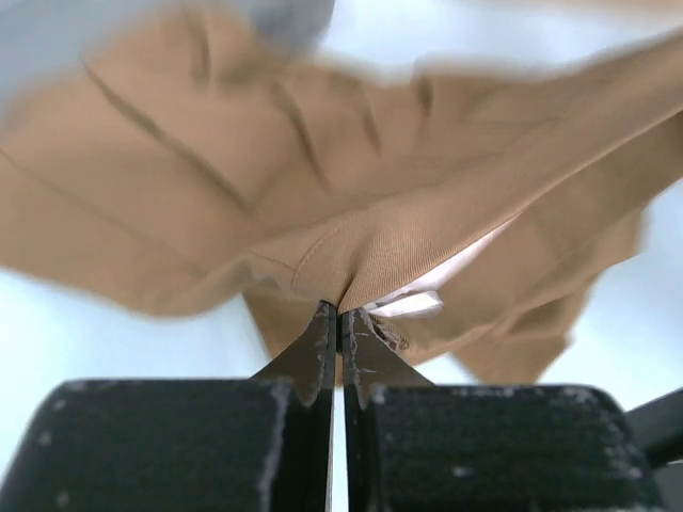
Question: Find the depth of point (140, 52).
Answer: 29.7 cm.

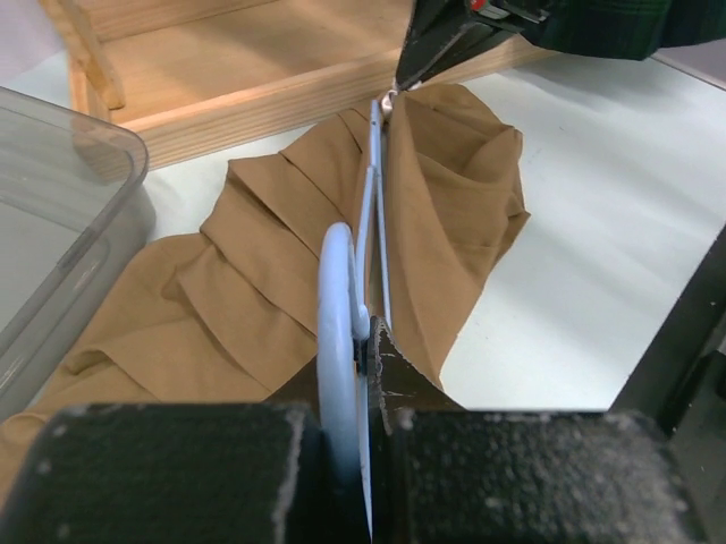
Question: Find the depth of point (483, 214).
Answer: 35.2 cm.

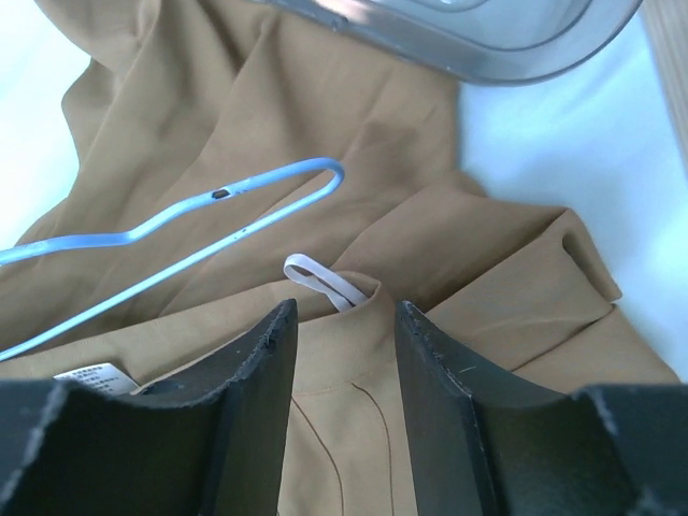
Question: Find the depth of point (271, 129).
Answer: 23.9 cm.

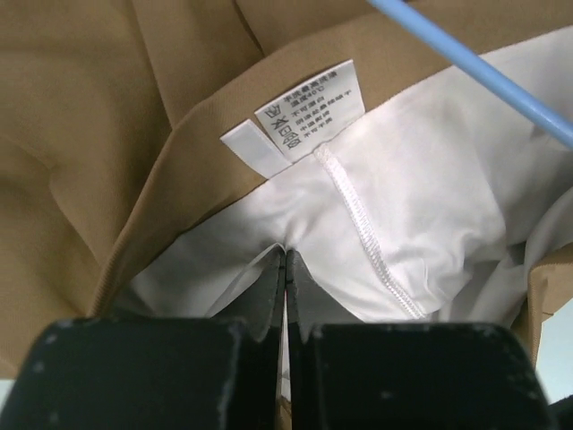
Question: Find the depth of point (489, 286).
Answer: 16.4 cm.

